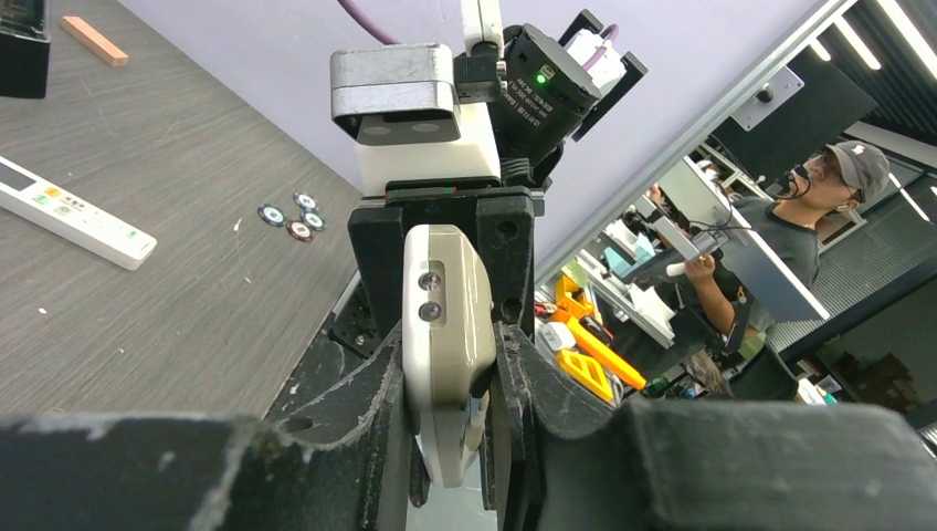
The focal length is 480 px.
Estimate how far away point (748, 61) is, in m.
0.743
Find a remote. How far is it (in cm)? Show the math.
Pixel: (33, 198)
Edge pixels: (60, 235), (79, 198)
Apparent size = sqrt((79 - 60)^2 + (235 - 198)^2) = 42 px
Actual size: about 3.7 cm
Distance = focal length * actual size / apparent size = 480 * 3.7 / 42 = 42.3 cm
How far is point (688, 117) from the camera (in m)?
0.788
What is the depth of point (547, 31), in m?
0.749
